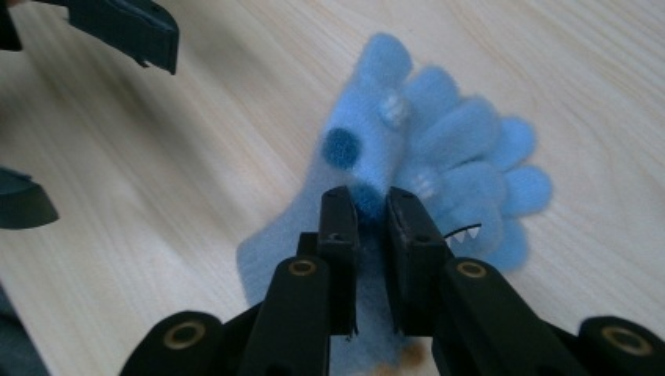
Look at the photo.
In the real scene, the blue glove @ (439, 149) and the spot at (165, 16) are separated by 11.2 cm, point to point.
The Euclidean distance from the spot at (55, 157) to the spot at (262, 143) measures 11.7 cm.
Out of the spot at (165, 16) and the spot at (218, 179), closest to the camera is the spot at (165, 16).
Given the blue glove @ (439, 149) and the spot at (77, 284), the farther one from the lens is the spot at (77, 284).
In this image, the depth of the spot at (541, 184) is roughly 14.3 cm.
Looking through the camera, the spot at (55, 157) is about 18.4 cm away.
